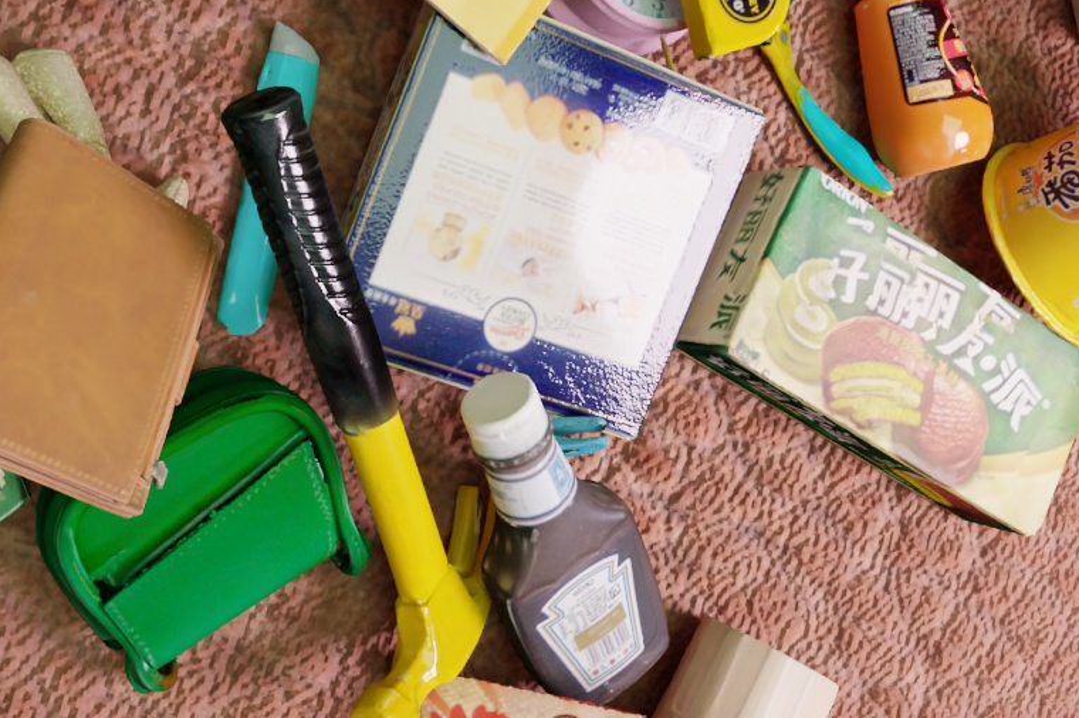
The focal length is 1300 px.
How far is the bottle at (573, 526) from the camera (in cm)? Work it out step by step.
Opposite edges: (474, 383), (627, 688)
Physical size across the view ≈ 16.4 cm
Size in the image = √((627 − 474)² + (688 − 383)²) = 341 px
Depth = focal length × physical size ÷ size in the image = 1300 × 16.4 ÷ 341 = 62.5 cm
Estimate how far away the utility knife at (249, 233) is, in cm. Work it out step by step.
Opposite edges: (298, 34), (233, 334)
Physical size across the view ≈ 14.8 cm
Size in the image = √((298 − 233)² + (334 − 34)²) = 307 px
Depth = focal length × physical size ÷ size in the image = 1300 × 14.8 ÷ 307 = 62.7 cm
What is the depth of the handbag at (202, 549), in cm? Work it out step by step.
Opposite edges: (67, 598), (332, 439)
Physical size across the view ≈ 14.0 cm
Size in the image = √((332 − 67)² + (598 − 439)²) = 309 px
Depth = focal length × physical size ÷ size in the image = 1300 × 14.0 ÷ 309 = 58.9 cm
